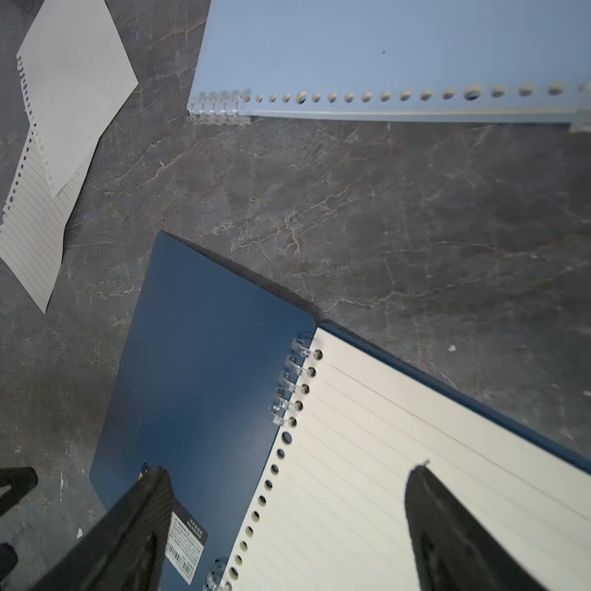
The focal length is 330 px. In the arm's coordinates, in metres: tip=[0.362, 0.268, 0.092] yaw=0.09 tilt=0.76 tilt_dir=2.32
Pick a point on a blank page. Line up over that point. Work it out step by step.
Blank page: pixel (322, 534)
Going straight down, the gripper lands at: (369, 421)
Error right in the image ≈ -0.027 m
Error up in the image ≈ -0.057 m
Image right, in the arm's axes = (cos(yaw), sin(yaw)) = (cos(0.09), sin(0.09)) = (0.996, 0.090)
Image up, in the arm's axes = (-sin(yaw), cos(yaw)) = (-0.090, 0.996)
Move = error right × image right + error up × image up = -0.027 × (0.996, 0.090) + (-0.057) × (-0.090, 0.996) = (-0.022, -0.059) m
Goal = tip + move = (0.362, 0.268) + (-0.022, -0.059) = (0.340, 0.209) m
Length of the move = √((-0.022)² + (-0.059)²) = 0.063 m
Lined up before the move (within 0.02 m)? 0.063 ≥ 0.02, so no
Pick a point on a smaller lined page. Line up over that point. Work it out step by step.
Smaller lined page: pixel (27, 239)
Going straight down, the gripper lands at: (369, 421)
Error right in the image ≈ -0.371 m
Error up in the image ≈ 0.132 m
Image right, in the arm's axes = (cos(yaw), sin(yaw)) = (cos(0.09), sin(0.09)) = (0.996, 0.090)
Image up, in the arm's axes = (-sin(yaw), cos(yaw)) = (-0.090, 0.996)
Move = error right × image right + error up × image up = -0.371 × (0.996, 0.090) + 0.132 × (-0.090, 0.996) = (-0.381, 0.098) m
Goal = tip + move = (0.362, 0.268) + (-0.381, 0.098) = (-0.019, 0.366) m
Length of the move = √((-0.381)² + 0.098²) = 0.393 m
Lined up before the move (within 0.02 m)? 0.393 ≥ 0.02, so no
